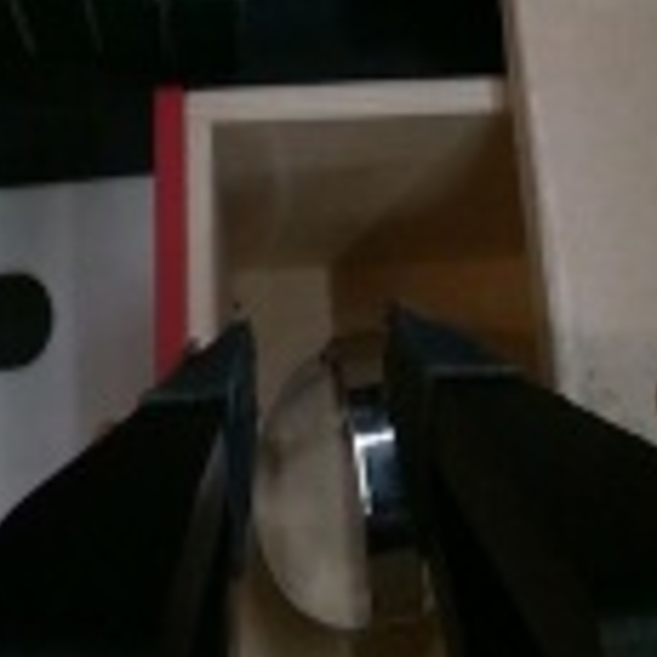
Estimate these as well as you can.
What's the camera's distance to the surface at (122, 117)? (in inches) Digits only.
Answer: 11.7
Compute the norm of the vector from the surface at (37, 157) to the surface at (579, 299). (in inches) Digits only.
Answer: 7.5
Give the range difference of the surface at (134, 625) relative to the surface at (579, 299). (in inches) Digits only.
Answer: -3.9
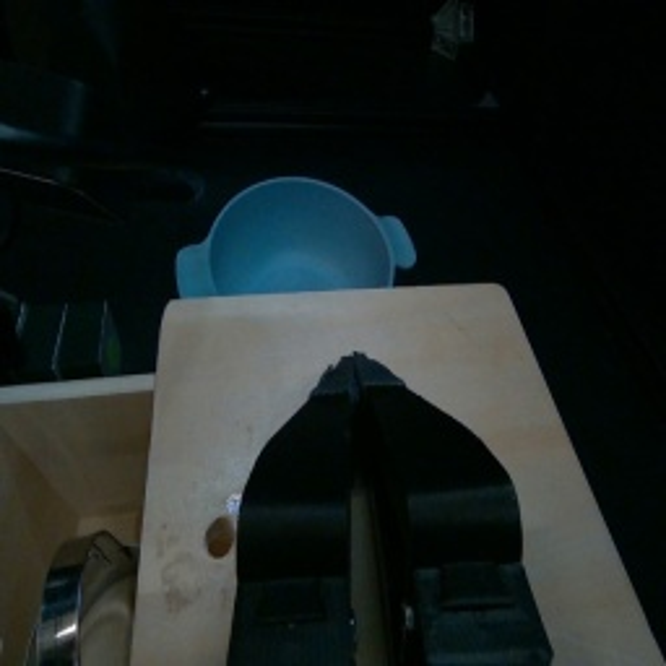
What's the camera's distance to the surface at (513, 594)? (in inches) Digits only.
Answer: 2.7
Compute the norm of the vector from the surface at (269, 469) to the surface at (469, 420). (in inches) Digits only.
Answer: 3.4
